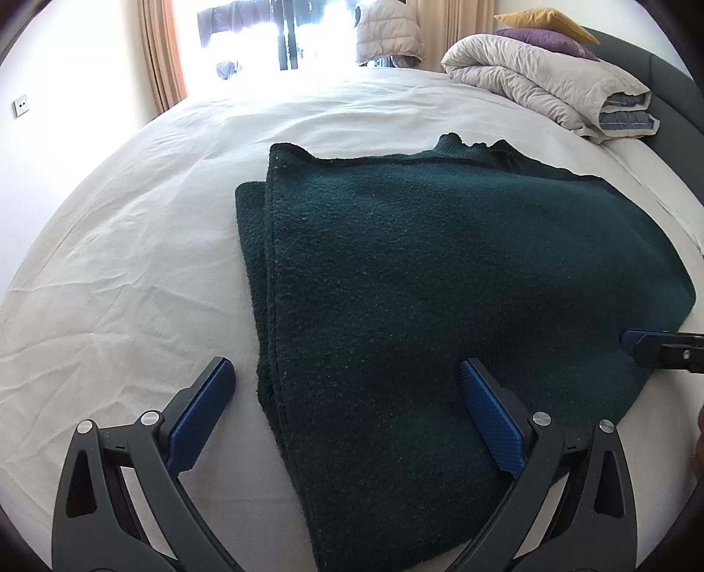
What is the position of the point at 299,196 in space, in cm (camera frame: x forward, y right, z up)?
(16.3, -3.0, 5.5)

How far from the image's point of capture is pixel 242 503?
0.075 m

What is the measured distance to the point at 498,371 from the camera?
101 millimetres

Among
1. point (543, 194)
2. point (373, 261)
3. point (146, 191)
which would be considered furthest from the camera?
point (146, 191)

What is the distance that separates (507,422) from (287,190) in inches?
6.69

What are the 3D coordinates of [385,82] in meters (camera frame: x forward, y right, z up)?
(0.656, 0.118, 0.612)

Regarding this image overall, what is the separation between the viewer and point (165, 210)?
197 mm

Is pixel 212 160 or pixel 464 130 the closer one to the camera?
pixel 212 160

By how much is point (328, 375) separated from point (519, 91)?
1185 millimetres

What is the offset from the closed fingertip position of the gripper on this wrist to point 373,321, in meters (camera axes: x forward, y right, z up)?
(-0.021, 0.011, 0.019)

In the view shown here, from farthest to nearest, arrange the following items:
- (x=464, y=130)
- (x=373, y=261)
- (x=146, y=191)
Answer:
(x=464, y=130) > (x=146, y=191) > (x=373, y=261)

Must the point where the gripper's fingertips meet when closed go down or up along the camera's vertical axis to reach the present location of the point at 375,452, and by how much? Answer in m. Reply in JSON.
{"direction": "down", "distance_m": 0.024}

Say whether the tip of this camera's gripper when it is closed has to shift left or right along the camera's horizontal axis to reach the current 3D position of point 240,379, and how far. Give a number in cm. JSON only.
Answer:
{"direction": "left", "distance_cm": 4.7}

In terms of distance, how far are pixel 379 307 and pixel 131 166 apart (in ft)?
1.374

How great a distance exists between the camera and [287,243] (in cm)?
13.3

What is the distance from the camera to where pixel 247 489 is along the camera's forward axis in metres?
0.079

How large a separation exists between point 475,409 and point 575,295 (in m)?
0.096

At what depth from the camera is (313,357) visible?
100 millimetres

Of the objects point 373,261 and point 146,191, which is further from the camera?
point 146,191

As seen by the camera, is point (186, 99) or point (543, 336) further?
point (186, 99)

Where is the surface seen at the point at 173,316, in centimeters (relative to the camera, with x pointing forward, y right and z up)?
(12.9, -9.7, -1.8)

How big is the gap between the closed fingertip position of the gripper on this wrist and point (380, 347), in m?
0.033

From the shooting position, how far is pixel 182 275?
0.485 feet

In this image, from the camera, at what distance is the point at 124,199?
22.3 cm

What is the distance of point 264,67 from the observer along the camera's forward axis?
7.904ft

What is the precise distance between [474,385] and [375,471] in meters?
0.048

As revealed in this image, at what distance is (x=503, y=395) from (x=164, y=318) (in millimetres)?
166
